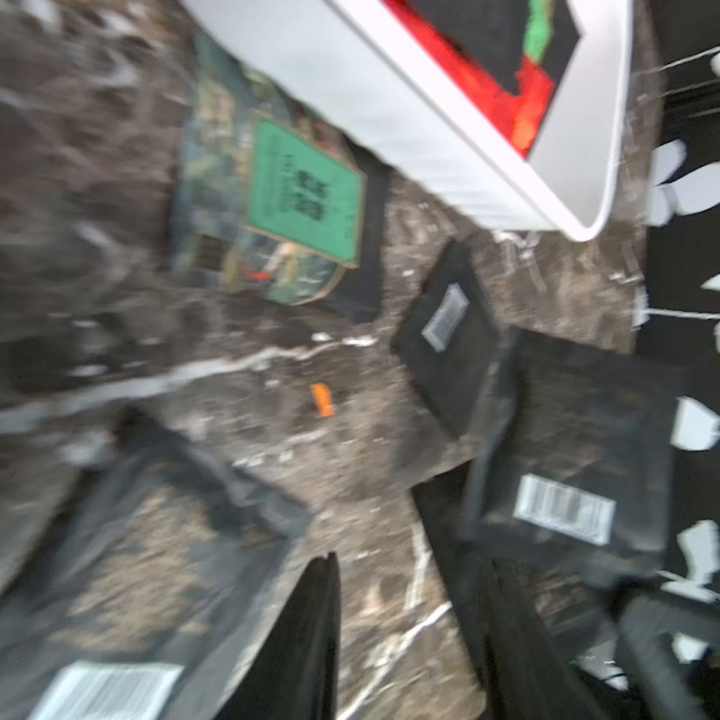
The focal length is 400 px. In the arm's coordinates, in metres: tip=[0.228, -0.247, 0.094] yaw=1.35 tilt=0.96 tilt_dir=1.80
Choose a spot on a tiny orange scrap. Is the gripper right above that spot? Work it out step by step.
Tiny orange scrap: at (319, 388)
Spot straight below the gripper: (246, 488)
Gap right in the picture ≈ 0.033 m
Gap up in the picture ≈ 0.029 m
Picture right, in the arm's axes = (cos(yaw), sin(yaw)) = (cos(1.35), sin(1.35)) = (0.219, 0.976)
Picture up, in the arm's axes = (-sin(yaw), cos(yaw)) = (-0.976, 0.219)
Move = gap right × picture right + gap up × picture up = 0.033 × (0.219, 0.976) + 0.029 × (-0.976, 0.219) = (-0.021, 0.039) m
Goal = tip + move = (0.228, -0.247) + (-0.021, 0.039) = (0.207, -0.208) m
Length of the move = √((-0.021)² + 0.039²) = 0.044 m
Lined up (within 0.02 m)? 0.044 ≥ 0.02, so no
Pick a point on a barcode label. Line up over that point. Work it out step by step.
Barcode label: at (555, 506)
Spot straight below the gripper: (246, 488)
Gap right in the picture ≈ 0.078 m
Gap up in the picture ≈ -0.011 m
Picture right, in the arm's axes = (cos(yaw), sin(yaw)) = (cos(1.35), sin(1.35)) = (0.219, 0.976)
Picture up, in the arm's axes = (-sin(yaw), cos(yaw)) = (-0.976, 0.219)
Move = gap right × picture right + gap up × picture up = 0.078 × (0.219, 0.976) + (-0.011) × (-0.976, 0.219) = (0.028, 0.074) m
Goal = tip + move = (0.228, -0.247) + (0.028, 0.074) = (0.256, -0.173) m
Length of the move = √(0.028² + 0.074²) = 0.079 m
Lined up already (within 0.02 m)? 0.079 ≥ 0.02, so no
